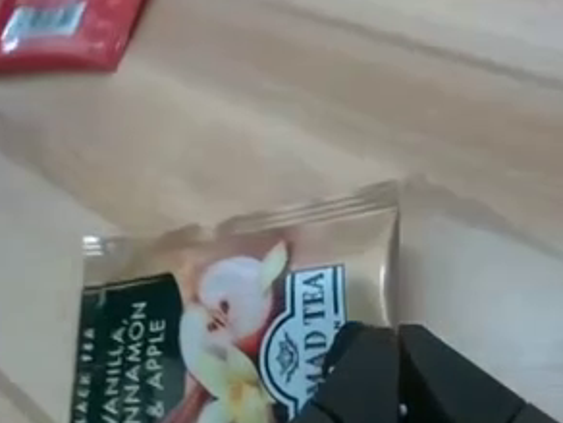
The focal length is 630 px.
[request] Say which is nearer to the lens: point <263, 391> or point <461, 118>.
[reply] point <263, 391>
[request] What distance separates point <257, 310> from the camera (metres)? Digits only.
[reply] 0.122
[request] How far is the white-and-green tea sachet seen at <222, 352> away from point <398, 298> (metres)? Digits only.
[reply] 0.037
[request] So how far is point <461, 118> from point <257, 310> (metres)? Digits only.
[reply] 0.064
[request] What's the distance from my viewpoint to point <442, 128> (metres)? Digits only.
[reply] 0.142
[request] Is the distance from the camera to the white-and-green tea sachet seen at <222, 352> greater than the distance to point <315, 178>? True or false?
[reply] False.
